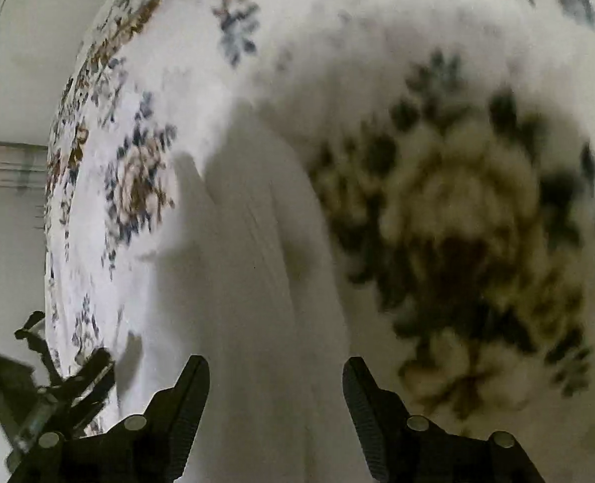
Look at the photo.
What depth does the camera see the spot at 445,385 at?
Close to 11.1 centimetres.

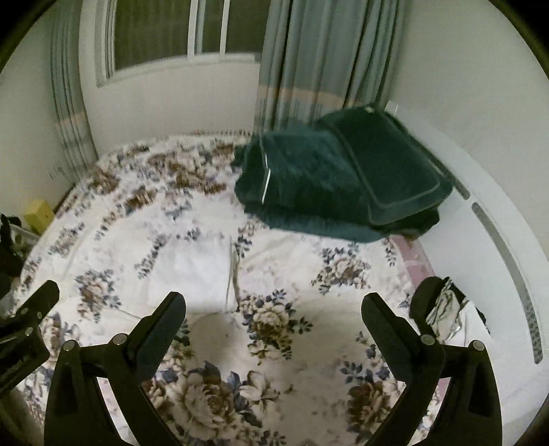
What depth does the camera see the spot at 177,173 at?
Close to 90.8 centimetres.

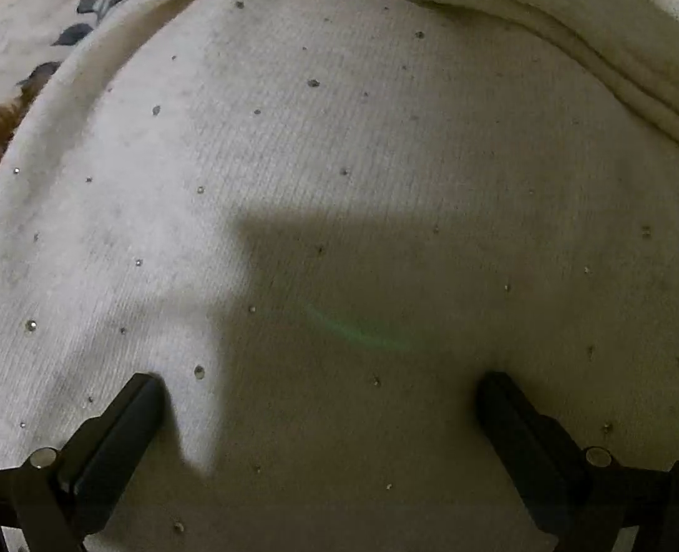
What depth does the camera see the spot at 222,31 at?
Close to 11.1 centimetres.

